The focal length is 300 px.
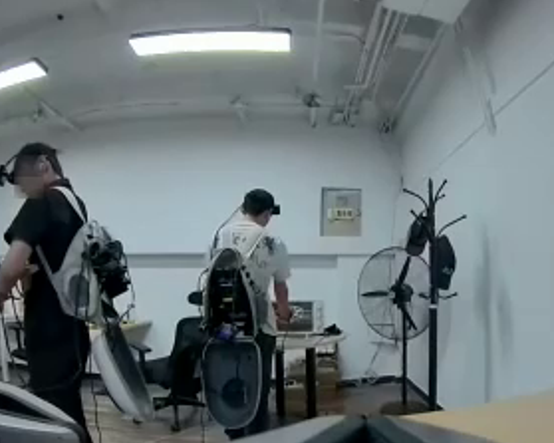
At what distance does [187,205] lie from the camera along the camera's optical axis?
347.0 centimetres

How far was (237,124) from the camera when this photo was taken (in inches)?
141.86

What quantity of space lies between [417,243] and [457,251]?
0.536 m

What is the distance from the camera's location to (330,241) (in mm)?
3230

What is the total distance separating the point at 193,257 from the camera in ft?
11.064

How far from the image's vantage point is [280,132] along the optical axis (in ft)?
11.585

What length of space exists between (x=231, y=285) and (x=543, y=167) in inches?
63.63

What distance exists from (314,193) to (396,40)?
68.16 inches

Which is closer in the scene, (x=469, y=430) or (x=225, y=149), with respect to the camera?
(x=469, y=430)

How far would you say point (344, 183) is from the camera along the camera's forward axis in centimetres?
334.0

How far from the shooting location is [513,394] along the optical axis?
1066 millimetres

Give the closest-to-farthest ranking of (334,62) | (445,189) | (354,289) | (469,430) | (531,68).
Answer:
(469,430) → (531,68) → (445,189) → (334,62) → (354,289)

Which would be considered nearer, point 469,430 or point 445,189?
point 469,430

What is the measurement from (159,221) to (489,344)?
338.6 centimetres

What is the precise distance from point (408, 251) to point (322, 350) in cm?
183.5

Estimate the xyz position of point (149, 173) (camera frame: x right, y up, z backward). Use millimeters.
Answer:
(-1481, 566, -3594)

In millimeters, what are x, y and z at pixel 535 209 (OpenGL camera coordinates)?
(1198, 104, -1088)

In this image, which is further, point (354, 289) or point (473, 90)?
point (354, 289)

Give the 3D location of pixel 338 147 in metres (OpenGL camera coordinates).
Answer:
(0.680, 0.861, -3.428)

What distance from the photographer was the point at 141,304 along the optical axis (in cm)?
333.3

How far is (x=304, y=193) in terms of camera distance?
335.8 cm

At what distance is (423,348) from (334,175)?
82.20 inches

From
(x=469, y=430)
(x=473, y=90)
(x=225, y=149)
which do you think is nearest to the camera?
(x=469, y=430)
